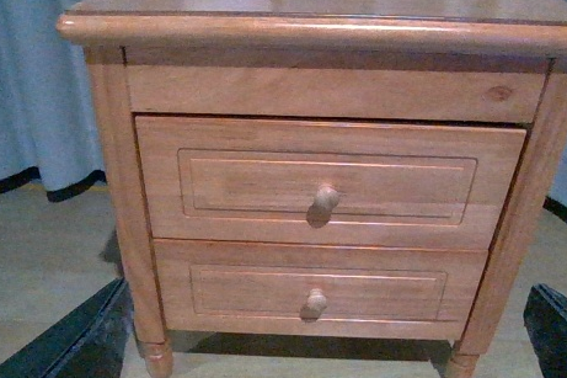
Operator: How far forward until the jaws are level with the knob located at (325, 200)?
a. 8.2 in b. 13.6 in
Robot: b
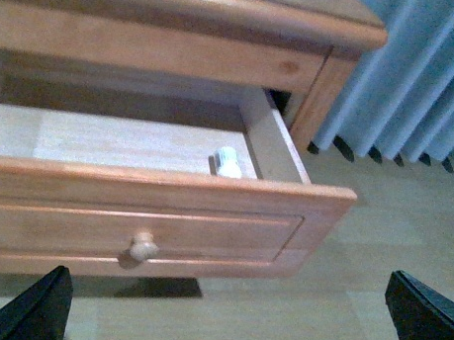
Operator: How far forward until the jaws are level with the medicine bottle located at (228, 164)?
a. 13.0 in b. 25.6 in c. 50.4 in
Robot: a
